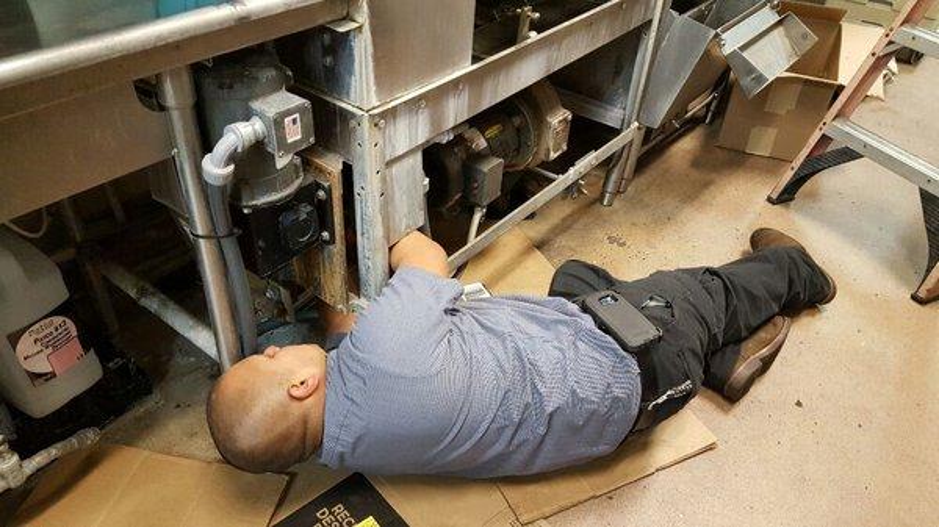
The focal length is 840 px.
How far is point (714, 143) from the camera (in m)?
3.163
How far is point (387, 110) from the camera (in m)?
1.532
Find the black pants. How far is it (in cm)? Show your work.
Pixel: (701, 316)
Opposite edges: (551, 294), (827, 285)
Span in pixels = sqrt((827 - 551)^2 + (294 - 285)^2) = 276 px
Physical span ≈ 65.5 cm
Depth = focal length * physical span / span in pixels = 840 * 65.5 / 276 = 199.3 cm
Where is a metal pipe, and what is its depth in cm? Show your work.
Pixel: (199, 210)
Opposite edges: (171, 69), (230, 366)
Span in pixels = sqrt((230 - 171)^2 + (366 - 69)^2) = 303 px
Physical span ≈ 52.7 cm
Depth = focal length * physical span / span in pixels = 840 * 52.7 / 303 = 146.1 cm
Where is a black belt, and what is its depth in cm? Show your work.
Pixel: (643, 372)
Opposite edges: (601, 291), (662, 419)
Span in pixels = sqrt((662 - 601)^2 + (419 - 291)^2) = 142 px
Physical span ≈ 30.3 cm
Depth = focal length * physical span / span in pixels = 840 * 30.3 / 142 = 179.2 cm
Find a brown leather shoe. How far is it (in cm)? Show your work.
Pixel: (787, 241)
Opposite edges: (758, 229), (836, 290)
Span in pixels = sqrt((836 - 758)^2 + (290 - 229)^2) = 99 px
Physical span ≈ 29.1 cm
Depth = focal length * physical span / span in pixels = 840 * 29.1 / 99 = 246.9 cm
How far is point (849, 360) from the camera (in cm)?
222.6
